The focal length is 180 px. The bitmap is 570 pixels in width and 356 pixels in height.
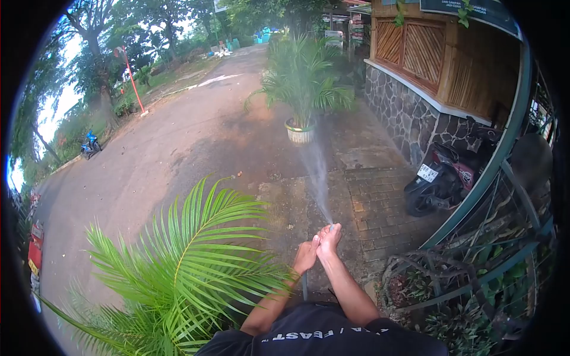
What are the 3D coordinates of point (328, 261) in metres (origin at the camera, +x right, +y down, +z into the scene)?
(0.120, 0.227, 0.487)

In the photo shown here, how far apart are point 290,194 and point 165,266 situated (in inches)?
70.46

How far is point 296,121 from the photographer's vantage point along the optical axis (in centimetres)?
257.8

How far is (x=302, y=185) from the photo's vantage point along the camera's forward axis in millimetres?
2166

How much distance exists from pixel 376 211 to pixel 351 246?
1.455 feet

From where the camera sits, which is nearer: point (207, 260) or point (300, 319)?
point (300, 319)

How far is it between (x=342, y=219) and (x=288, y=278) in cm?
130.1

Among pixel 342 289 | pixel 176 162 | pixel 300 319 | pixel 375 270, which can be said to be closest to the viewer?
pixel 300 319

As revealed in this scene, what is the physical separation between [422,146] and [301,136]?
5.550 ft

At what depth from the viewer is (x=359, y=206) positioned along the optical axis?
172.4 centimetres

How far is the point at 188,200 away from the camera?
0.455 m

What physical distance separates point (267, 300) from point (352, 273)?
1.188 metres

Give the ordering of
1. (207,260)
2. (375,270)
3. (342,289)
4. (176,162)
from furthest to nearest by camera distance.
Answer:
(176,162) > (375,270) > (342,289) > (207,260)

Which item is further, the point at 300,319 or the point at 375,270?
the point at 375,270

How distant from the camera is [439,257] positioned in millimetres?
673

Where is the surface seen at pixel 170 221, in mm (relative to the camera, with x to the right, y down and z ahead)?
(-320, 106, 417)

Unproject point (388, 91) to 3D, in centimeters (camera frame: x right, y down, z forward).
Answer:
(170.7, -154.4, 246.7)

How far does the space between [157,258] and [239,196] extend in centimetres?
32.1

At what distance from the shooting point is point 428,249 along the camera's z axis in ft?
2.482

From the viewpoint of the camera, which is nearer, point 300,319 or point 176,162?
point 300,319

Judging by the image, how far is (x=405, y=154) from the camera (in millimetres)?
2188

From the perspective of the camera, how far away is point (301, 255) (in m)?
0.554

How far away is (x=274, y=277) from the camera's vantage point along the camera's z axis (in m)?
0.496
